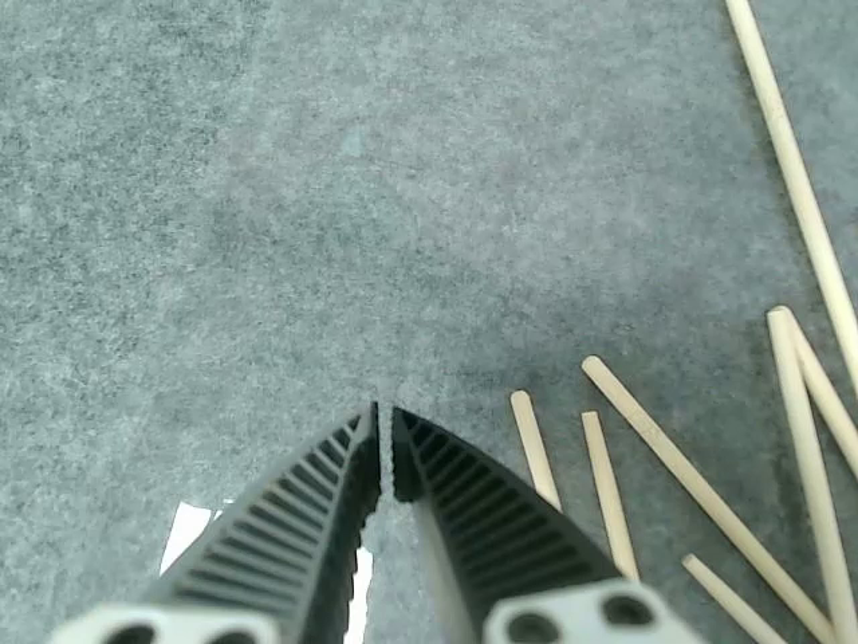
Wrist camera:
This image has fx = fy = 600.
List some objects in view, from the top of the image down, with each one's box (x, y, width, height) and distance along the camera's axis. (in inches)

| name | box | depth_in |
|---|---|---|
| wooden stick | [727, 0, 131, 396] | 7.2 |
| wooden stick | [767, 307, 91, 337] | 6.9 |
| wooden stick | [787, 310, 71, 169] | 6.9 |
| wooden stick | [582, 356, 253, 288] | 7.0 |
| wooden stick | [511, 390, 51, 121] | 7.1 |
| wooden stick | [582, 412, 57, 169] | 7.0 |
| wooden stick | [682, 554, 104, 90] | 6.7 |

